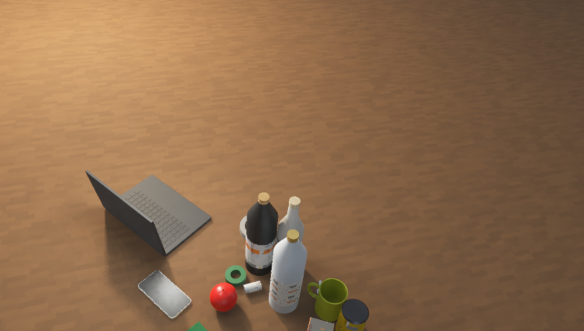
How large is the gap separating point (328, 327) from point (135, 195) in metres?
0.885

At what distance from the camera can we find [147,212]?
150.5 cm

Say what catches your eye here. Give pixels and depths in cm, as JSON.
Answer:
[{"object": "mug", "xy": [331, 294], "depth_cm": 134.4}, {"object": "laptop", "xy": [156, 205], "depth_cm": 153.0}, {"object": "phone", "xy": [164, 294], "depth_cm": 130.3}]

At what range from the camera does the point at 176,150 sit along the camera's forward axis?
175.5 cm

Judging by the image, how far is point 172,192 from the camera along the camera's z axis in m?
1.581

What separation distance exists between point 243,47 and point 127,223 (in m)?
1.270

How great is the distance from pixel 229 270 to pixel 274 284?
0.198m

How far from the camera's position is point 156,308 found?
1278mm

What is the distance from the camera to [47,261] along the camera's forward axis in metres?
1.353

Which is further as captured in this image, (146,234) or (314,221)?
(314,221)

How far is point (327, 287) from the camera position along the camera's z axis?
131.5cm

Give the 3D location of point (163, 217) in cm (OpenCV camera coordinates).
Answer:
(-42.7, 17.3, 149.7)

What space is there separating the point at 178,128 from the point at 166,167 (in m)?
0.236

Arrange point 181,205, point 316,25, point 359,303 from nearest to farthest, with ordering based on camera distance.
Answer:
point 359,303 < point 181,205 < point 316,25

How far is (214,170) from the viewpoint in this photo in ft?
5.556

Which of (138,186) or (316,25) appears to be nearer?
(138,186)

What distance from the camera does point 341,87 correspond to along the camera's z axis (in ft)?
7.165

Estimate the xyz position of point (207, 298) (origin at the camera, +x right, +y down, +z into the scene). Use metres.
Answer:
(-0.245, 0.385, 1.315)
